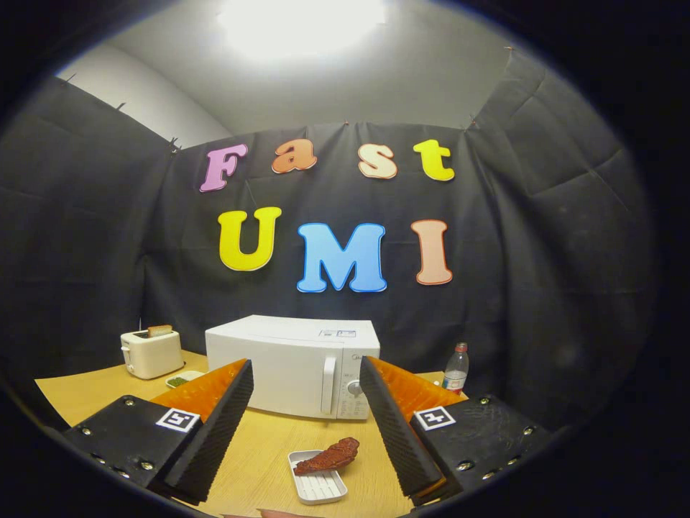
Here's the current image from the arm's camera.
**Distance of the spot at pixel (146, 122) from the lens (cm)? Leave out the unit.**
101.5

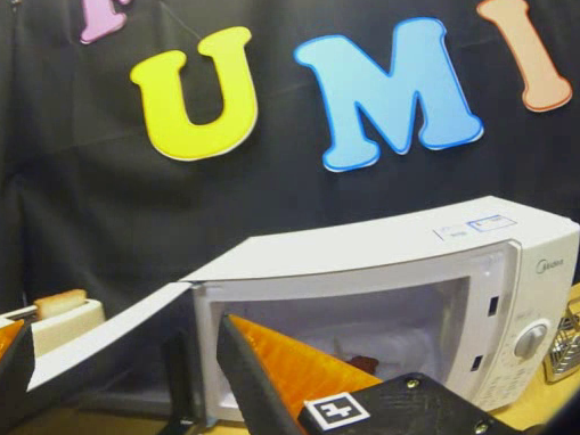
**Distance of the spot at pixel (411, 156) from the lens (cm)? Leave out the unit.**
69.8

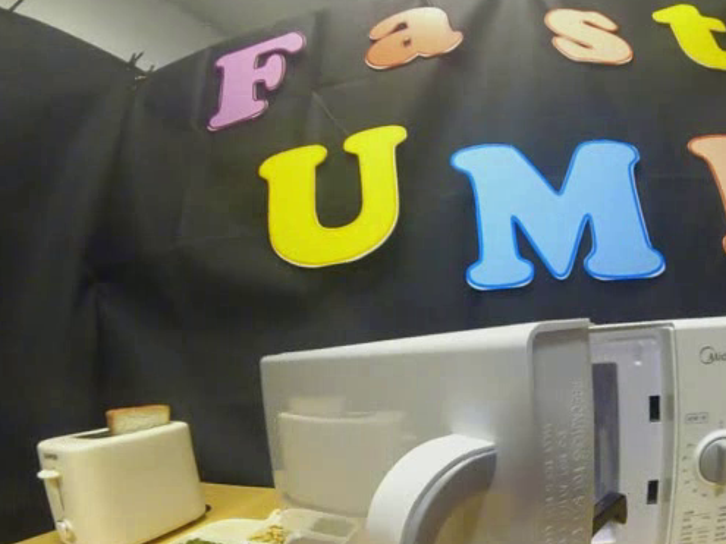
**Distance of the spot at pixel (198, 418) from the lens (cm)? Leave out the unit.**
89.2

